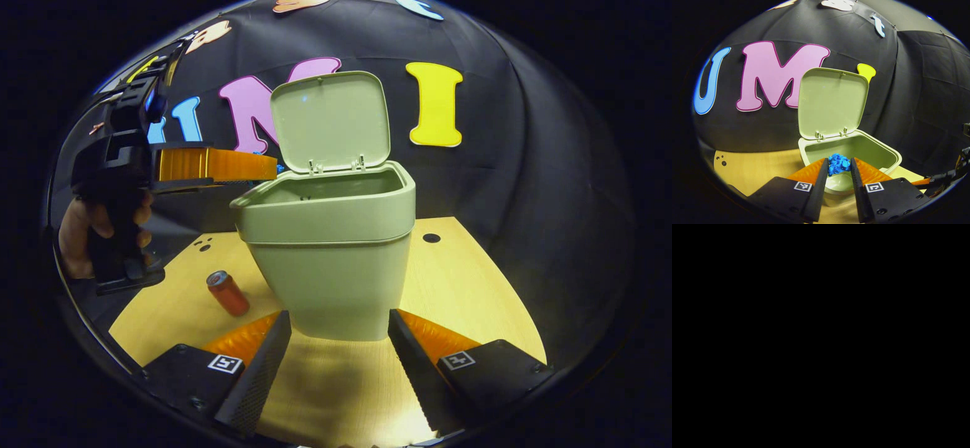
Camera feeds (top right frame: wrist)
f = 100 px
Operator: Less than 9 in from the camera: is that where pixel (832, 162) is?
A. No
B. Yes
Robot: B
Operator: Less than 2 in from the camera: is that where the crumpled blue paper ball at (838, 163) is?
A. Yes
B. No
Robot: B
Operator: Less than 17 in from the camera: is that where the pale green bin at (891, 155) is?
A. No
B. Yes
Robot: B
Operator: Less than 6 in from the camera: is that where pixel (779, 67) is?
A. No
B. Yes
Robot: A
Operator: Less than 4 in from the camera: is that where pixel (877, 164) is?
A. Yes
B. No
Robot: B
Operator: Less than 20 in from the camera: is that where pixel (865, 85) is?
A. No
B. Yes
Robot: B
